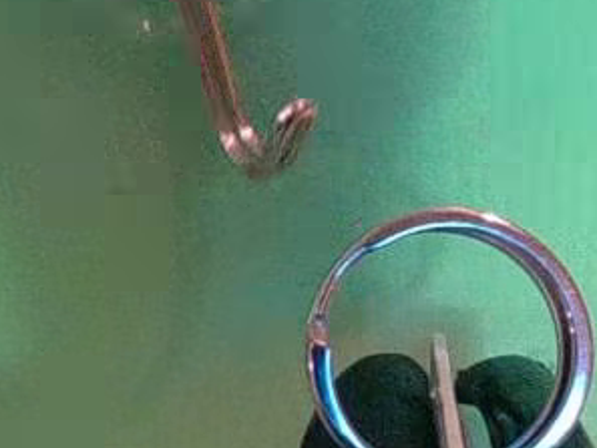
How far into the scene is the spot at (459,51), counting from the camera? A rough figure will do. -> around 9 centimetres
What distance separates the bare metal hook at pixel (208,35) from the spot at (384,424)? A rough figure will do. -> around 4 centimetres
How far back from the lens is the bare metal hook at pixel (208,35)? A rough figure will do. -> around 8 centimetres
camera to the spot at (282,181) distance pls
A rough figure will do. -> around 9 centimetres
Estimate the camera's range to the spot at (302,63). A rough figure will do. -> around 9 centimetres
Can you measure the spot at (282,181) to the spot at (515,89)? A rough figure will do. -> around 3 centimetres
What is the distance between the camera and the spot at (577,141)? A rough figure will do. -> around 10 centimetres
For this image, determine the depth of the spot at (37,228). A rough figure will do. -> around 9 centimetres
